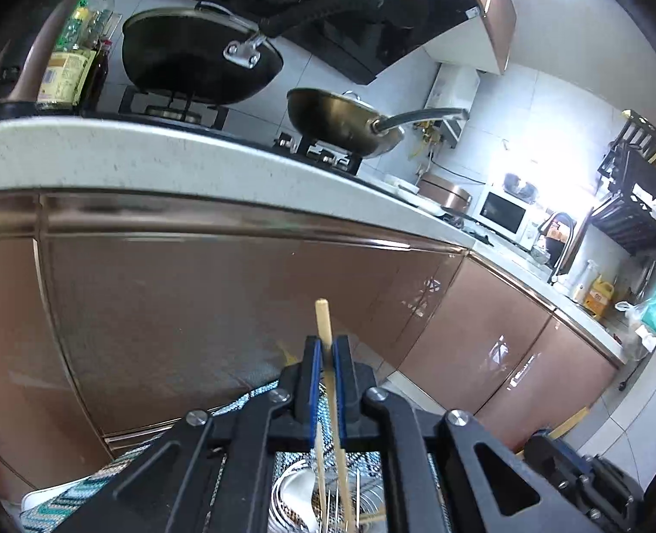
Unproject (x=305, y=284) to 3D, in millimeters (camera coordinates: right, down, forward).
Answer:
(-30, 23, 346)

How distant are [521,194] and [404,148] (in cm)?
74.7

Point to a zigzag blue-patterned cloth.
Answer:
(65, 500)

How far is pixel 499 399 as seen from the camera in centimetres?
84.4

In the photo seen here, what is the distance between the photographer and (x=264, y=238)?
0.854 feet

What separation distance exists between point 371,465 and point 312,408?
360 millimetres

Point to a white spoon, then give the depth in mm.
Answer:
(299, 494), 175 mm

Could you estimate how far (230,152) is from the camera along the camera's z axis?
7.21 inches

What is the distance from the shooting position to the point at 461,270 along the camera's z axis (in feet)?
3.249

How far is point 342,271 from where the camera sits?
1.284ft

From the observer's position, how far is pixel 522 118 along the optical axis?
1.132 metres

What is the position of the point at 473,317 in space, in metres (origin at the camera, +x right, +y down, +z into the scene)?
(0.598, 0.205, 0.953)

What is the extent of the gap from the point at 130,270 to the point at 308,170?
7.38 inches

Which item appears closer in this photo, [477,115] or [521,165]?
[521,165]

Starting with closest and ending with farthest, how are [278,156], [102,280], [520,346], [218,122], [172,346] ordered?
[102,280] → [278,156] → [172,346] → [218,122] → [520,346]

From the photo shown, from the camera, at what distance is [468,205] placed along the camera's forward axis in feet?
4.466

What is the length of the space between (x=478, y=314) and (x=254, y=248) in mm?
991

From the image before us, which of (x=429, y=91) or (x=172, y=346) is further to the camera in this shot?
(x=429, y=91)

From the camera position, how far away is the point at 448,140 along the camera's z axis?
133.2 centimetres
